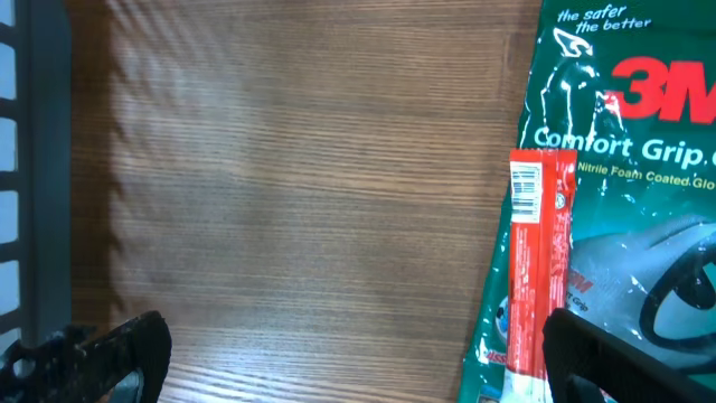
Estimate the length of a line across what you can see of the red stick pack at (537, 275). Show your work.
Actual size ≈ 2.8 cm
Edge pixels: (509, 275), (566, 276)
Apparent size = √((566 - 509)² + (276 - 275)²) = 57 px
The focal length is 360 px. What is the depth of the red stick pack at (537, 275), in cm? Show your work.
Distance = focal length · actual size / apparent size = 360 · 2.8 / 57 = 17.7 cm
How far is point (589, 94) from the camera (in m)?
0.186
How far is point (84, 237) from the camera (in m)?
0.237
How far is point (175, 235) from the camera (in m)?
0.232
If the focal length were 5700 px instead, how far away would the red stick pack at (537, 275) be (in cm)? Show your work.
Distance = focal length · actual size / apparent size = 5700 · 2.8 / 57 = 280.0 cm
